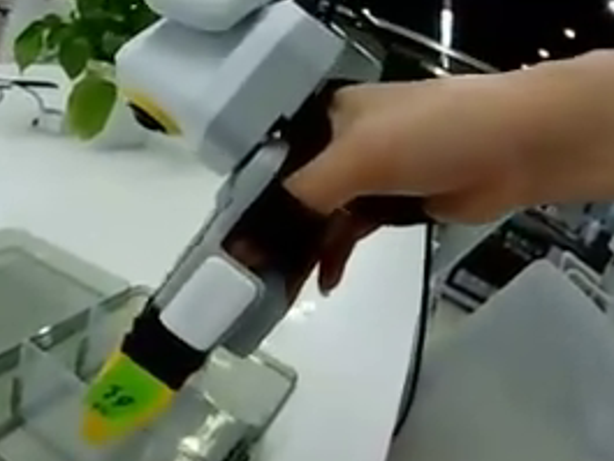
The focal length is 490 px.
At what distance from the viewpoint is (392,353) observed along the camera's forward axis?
0.451 meters

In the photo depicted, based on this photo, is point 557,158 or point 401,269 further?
point 401,269

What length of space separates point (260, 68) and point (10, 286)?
0.220 m

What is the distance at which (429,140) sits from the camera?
164mm

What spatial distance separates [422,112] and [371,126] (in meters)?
0.020

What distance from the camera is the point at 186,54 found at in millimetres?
160

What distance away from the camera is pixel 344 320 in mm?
469

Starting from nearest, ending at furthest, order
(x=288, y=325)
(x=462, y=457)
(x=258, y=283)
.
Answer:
1. (x=258, y=283)
2. (x=462, y=457)
3. (x=288, y=325)

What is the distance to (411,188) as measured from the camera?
17.1 centimetres

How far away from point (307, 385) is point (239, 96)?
24.7cm

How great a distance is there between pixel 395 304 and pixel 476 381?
21.5cm

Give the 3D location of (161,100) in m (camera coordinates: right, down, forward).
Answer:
(-0.050, -0.047, 0.165)

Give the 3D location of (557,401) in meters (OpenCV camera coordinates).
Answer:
(0.167, 0.100, 0.270)

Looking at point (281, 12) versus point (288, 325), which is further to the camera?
point (288, 325)

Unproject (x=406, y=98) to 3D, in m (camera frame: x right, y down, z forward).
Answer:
(0.037, -0.047, 0.170)

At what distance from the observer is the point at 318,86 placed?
0.174 meters

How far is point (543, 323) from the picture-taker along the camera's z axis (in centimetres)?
34.6

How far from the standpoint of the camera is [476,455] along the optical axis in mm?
279

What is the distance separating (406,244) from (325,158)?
0.705 metres

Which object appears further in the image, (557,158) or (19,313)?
(19,313)

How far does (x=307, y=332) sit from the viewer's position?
1.373 ft

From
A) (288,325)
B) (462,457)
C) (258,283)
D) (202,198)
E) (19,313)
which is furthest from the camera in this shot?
(202,198)

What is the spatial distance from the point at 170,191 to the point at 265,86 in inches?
18.83
